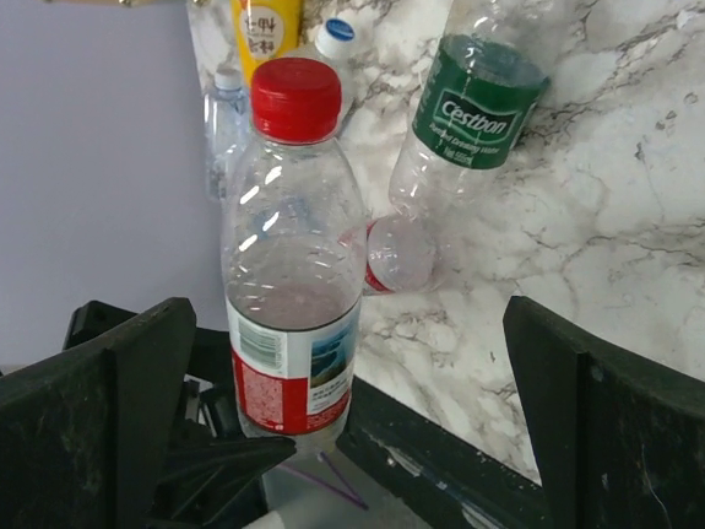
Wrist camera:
Would the claim 'the red-and-white label at pixel (292,366) sits to the left of the dark green label at pixel (472,111) from the camera's view' be accurate?
Yes
Turn the photo upside down with a half-turn. Is the dark green label at pixel (472,111) then to the left or right of the red-and-white label at pixel (292,366)?
Left
In image coordinates where y increases downward, which object has the bigger y value: the dark green label at pixel (472,111) or the red-and-white label at pixel (292,366)?
The red-and-white label
